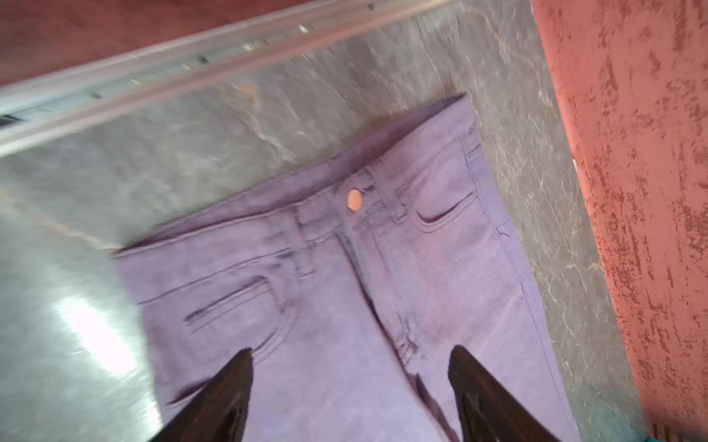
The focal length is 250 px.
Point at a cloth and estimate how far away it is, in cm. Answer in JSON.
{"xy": [352, 295], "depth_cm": 21.7}
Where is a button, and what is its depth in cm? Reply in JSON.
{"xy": [355, 200], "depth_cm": 22.1}
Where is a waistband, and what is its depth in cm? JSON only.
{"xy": [278, 215], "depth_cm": 19.6}
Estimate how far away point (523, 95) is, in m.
0.336
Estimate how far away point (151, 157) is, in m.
0.164
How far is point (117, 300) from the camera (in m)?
0.156
